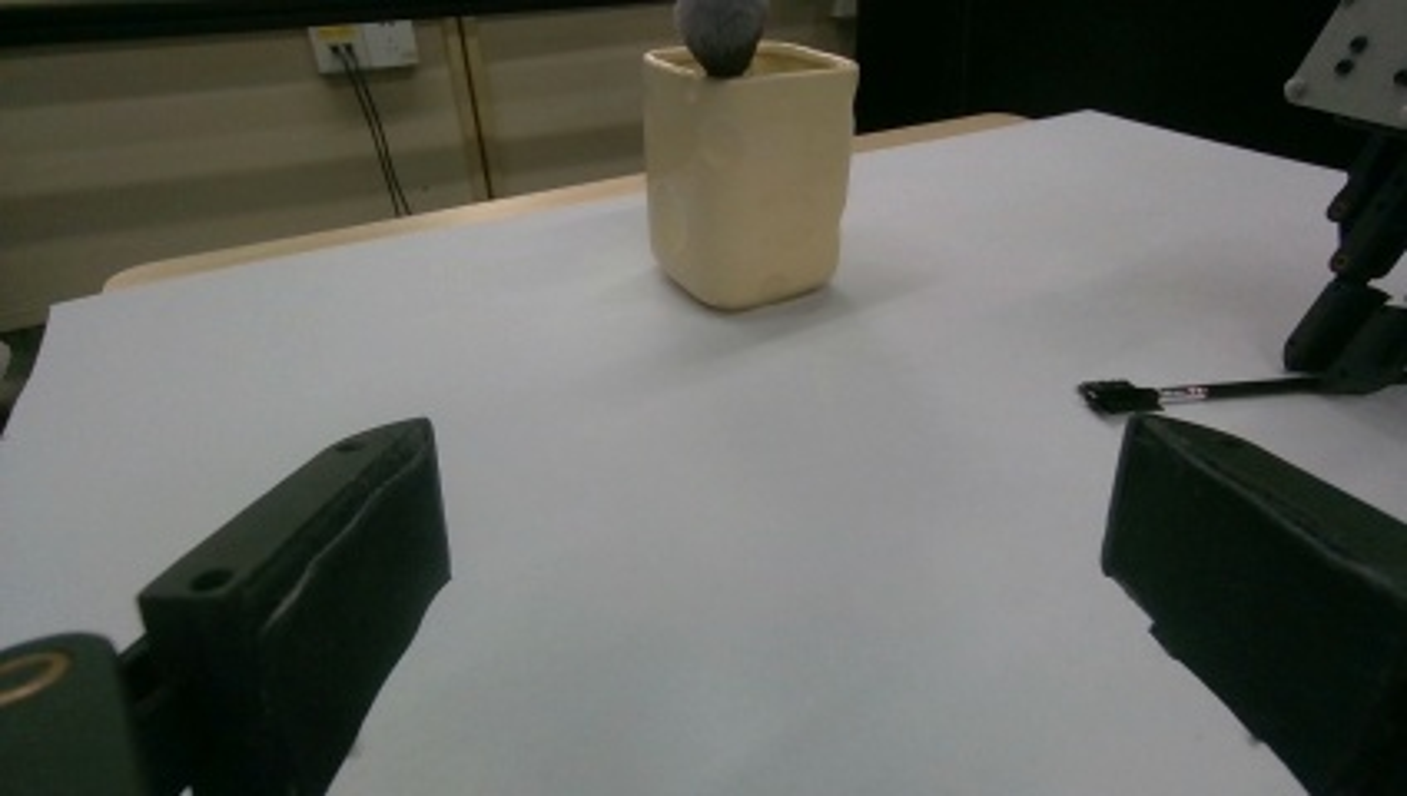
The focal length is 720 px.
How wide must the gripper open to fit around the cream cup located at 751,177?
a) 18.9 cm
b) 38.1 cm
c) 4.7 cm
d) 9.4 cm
d) 9.4 cm
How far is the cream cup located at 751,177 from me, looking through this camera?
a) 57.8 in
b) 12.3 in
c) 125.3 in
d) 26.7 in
b) 12.3 in
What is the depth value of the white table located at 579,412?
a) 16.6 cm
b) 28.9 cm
b) 28.9 cm
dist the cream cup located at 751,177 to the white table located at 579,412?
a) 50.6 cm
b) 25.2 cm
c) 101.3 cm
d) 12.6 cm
d) 12.6 cm
